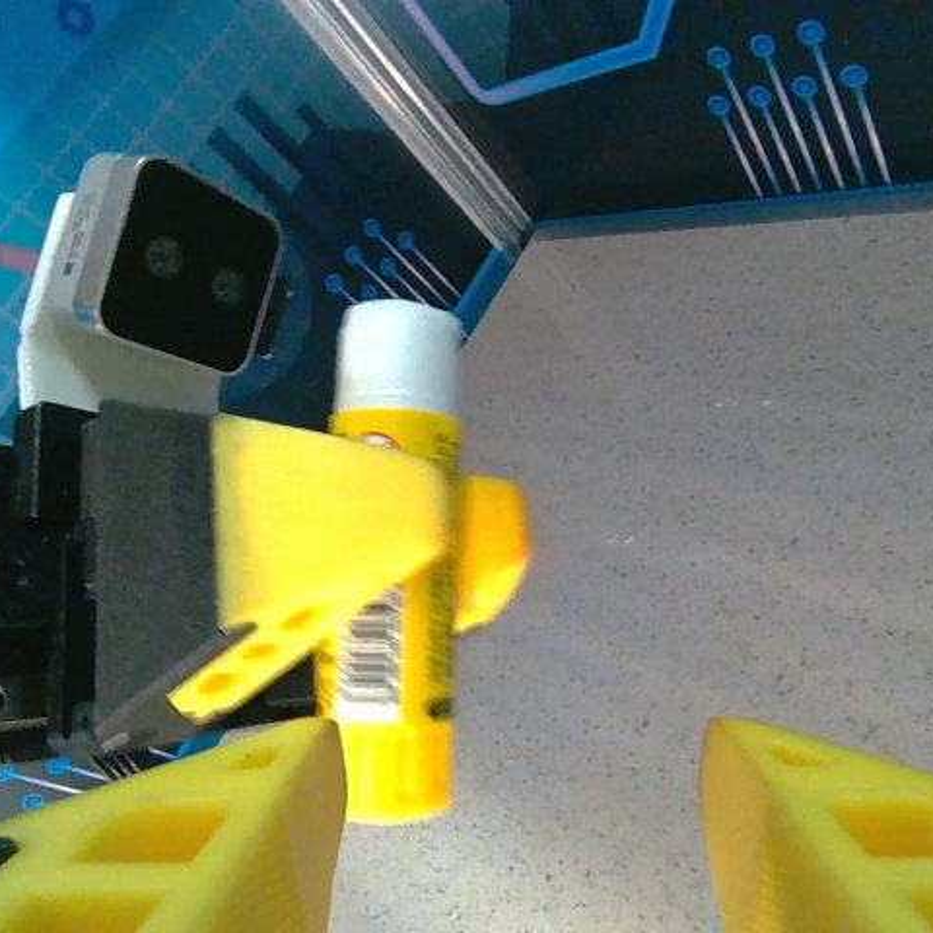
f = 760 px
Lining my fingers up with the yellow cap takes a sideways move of 2.0cm to the left.
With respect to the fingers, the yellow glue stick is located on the left.
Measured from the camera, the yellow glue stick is 13.1cm away.
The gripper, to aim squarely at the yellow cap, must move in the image down.
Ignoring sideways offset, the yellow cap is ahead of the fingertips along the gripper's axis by 2.5cm.
